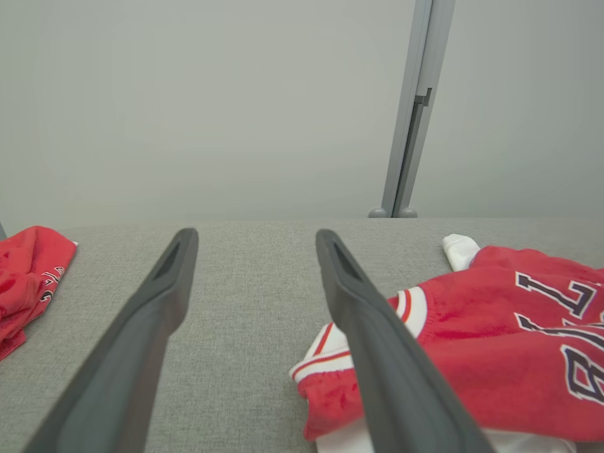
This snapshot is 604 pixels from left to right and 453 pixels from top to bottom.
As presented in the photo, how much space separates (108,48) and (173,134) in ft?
0.646

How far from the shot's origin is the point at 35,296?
235mm

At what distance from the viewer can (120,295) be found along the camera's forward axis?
0.886ft

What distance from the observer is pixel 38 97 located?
0.554 meters

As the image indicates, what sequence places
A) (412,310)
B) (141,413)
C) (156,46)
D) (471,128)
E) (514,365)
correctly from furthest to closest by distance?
(471,128) → (156,46) → (412,310) → (514,365) → (141,413)

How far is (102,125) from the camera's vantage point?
0.596 meters

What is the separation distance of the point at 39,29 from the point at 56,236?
45.9 cm

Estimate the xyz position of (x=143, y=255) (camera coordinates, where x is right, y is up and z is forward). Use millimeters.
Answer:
(-180, -34, 333)

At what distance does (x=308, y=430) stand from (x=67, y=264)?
12.03 inches

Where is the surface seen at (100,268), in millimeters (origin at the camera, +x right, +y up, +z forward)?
(-217, -46, 310)

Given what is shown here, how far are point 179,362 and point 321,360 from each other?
10.4 cm

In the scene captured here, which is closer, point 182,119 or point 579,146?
point 182,119

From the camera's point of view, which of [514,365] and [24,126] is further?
[24,126]

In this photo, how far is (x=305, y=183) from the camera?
0.703 m

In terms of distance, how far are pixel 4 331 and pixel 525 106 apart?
876 mm

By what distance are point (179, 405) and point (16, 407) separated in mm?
109

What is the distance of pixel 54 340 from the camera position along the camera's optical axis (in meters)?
0.222

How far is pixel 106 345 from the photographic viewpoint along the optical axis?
0.060 meters

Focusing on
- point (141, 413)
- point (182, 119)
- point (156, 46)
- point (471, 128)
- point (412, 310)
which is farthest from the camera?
point (471, 128)

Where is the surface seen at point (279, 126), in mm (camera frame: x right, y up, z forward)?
(-48, 207, 635)

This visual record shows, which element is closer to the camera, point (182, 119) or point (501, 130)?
point (182, 119)

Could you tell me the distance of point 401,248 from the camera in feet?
1.184

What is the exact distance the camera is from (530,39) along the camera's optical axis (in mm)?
595
